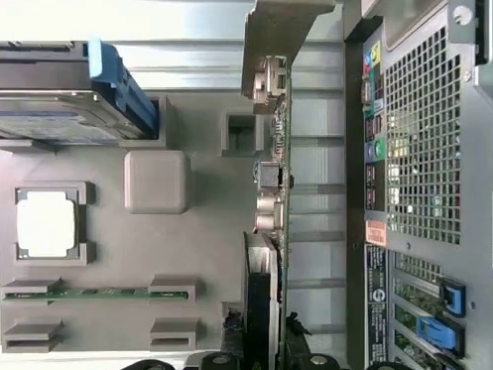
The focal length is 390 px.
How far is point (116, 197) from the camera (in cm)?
31.5
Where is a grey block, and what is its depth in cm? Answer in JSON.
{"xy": [171, 334], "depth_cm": 29.8}
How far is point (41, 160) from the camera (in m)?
0.31
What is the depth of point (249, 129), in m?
0.30
